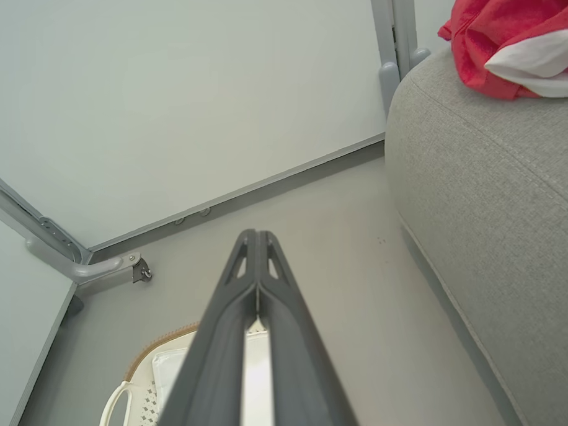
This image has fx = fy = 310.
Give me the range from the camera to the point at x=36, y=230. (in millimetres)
Around 803 mm
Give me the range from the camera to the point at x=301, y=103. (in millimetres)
Around 735 mm
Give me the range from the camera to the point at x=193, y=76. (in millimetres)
Around 663 mm
